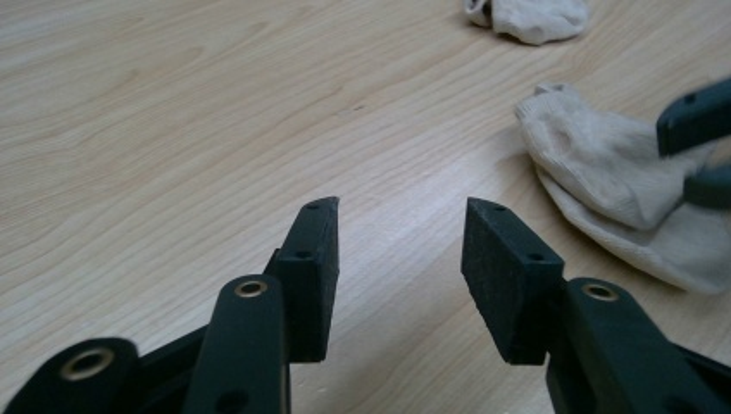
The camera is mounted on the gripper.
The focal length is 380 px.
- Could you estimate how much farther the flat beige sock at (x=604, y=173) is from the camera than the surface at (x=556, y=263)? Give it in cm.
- Roughly 9.7 centimetres.
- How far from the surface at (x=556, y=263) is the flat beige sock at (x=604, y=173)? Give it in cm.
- Just about 12.3 centimetres.
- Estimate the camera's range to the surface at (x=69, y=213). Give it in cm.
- 17.2 centimetres, roughly.
